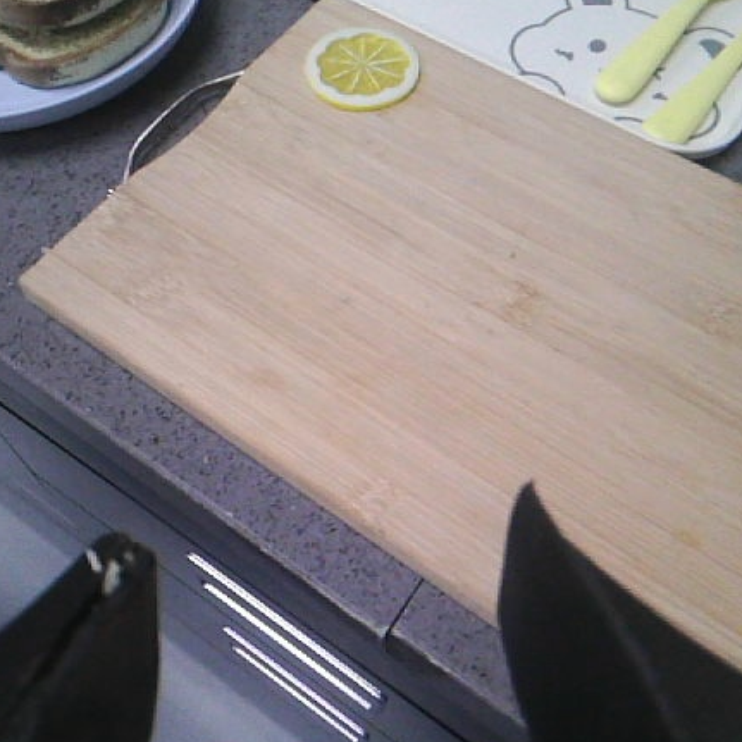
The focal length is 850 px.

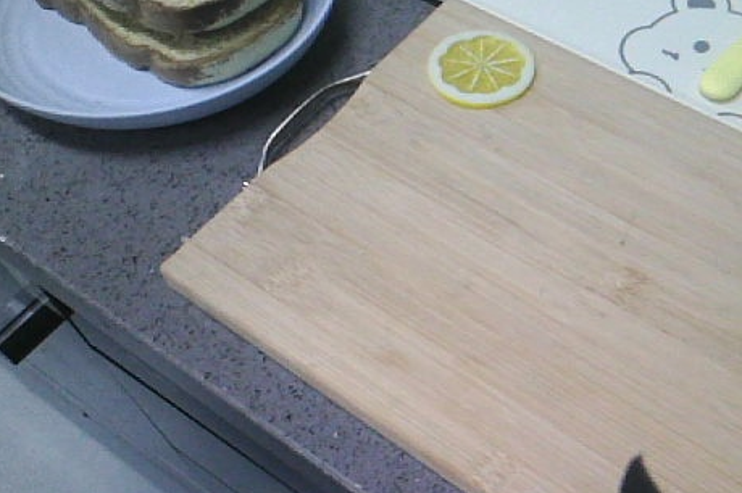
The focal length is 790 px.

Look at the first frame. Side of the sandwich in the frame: left.
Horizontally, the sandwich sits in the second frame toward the left.
